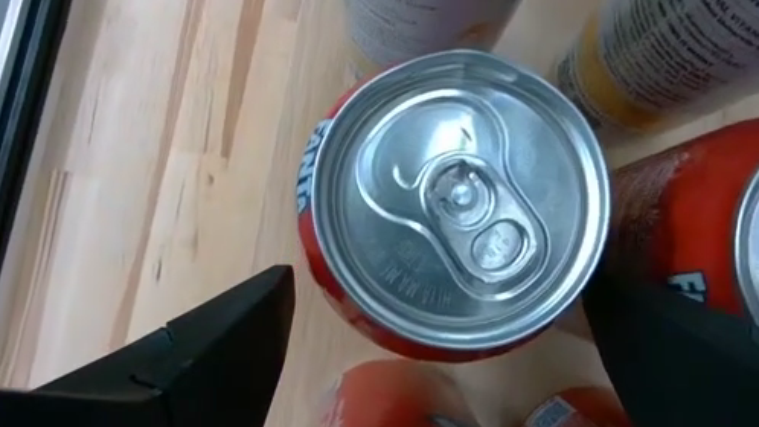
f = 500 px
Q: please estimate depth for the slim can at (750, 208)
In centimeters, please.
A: 9 centimeters
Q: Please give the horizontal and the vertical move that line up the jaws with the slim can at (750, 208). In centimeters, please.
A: right by 6 centimeters, up by 2 centimeters
